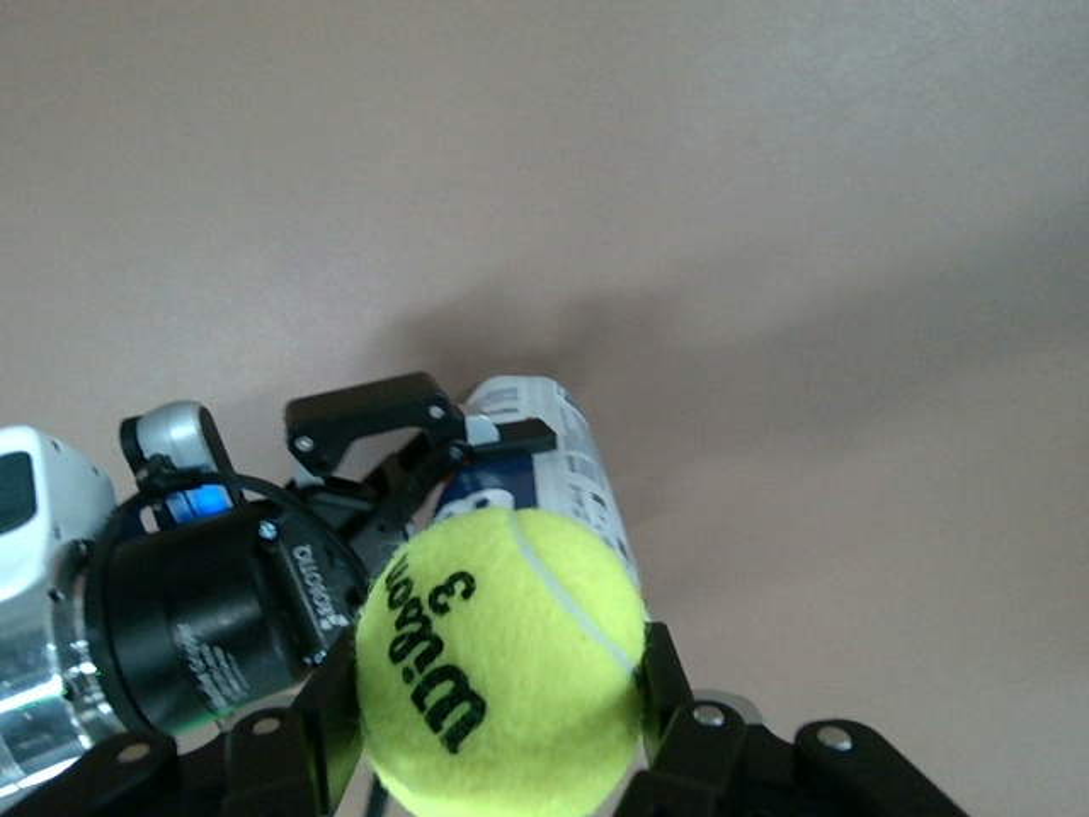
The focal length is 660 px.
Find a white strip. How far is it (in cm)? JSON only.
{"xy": [531, 557], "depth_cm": 13.4}
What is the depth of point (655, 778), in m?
0.09
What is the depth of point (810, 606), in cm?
41.6
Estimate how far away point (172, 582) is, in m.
0.20
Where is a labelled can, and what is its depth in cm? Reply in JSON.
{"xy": [562, 480], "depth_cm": 23.4}
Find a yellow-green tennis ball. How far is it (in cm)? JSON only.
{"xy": [501, 630], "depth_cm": 12.3}
